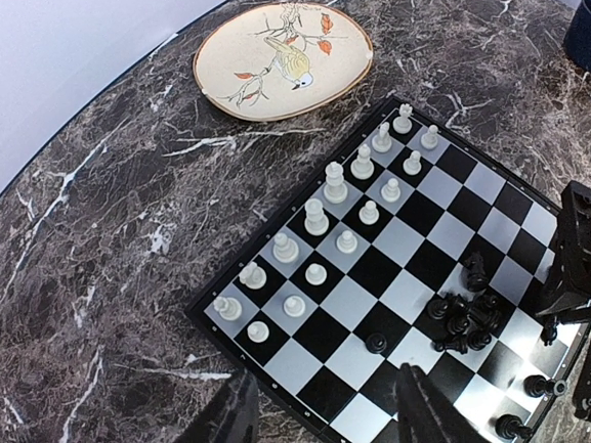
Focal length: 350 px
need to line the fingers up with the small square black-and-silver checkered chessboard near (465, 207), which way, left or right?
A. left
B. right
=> B
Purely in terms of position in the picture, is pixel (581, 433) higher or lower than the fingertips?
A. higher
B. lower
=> B
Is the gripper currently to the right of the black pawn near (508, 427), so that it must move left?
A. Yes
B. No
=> B
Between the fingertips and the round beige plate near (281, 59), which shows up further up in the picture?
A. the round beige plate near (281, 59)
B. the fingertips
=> A
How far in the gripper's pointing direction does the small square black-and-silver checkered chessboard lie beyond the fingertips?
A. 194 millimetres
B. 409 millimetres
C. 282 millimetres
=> A
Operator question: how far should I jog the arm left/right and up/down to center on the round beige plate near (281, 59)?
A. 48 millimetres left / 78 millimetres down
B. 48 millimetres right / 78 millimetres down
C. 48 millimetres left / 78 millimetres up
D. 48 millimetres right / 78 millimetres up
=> C
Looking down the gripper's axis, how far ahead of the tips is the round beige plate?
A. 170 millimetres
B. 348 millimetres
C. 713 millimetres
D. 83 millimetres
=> B
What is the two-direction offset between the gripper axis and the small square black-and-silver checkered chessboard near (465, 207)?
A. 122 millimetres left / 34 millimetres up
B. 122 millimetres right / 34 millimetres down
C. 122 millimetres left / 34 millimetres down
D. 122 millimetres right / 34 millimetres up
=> B
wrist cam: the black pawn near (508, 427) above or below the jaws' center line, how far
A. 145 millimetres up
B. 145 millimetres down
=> B
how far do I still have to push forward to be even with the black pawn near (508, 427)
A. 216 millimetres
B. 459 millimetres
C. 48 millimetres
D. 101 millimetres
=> C
